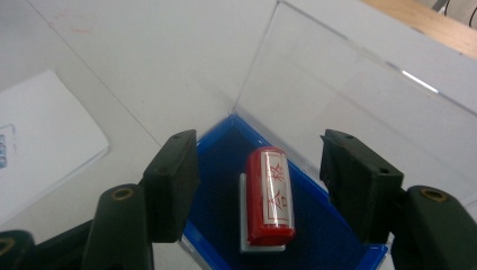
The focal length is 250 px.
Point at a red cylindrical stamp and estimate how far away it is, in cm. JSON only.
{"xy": [270, 223], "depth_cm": 11.7}
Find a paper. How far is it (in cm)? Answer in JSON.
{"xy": [53, 142], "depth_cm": 18.3}
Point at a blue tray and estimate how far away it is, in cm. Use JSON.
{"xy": [325, 248], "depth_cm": 14.3}
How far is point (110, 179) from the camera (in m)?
0.17
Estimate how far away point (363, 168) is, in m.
0.07
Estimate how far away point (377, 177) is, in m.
0.07
